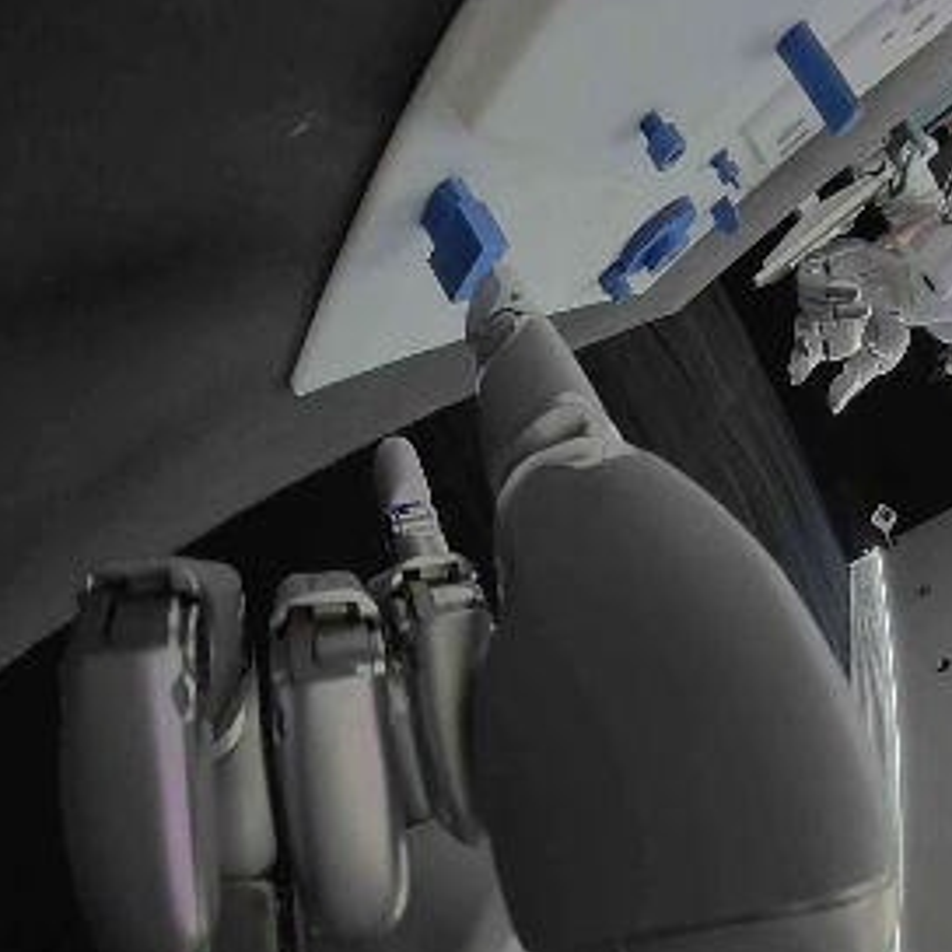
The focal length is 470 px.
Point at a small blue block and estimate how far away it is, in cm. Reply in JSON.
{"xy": [467, 239], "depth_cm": 12.6}
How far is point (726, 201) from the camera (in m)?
0.330
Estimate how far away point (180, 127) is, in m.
0.064
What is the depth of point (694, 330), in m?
1.902
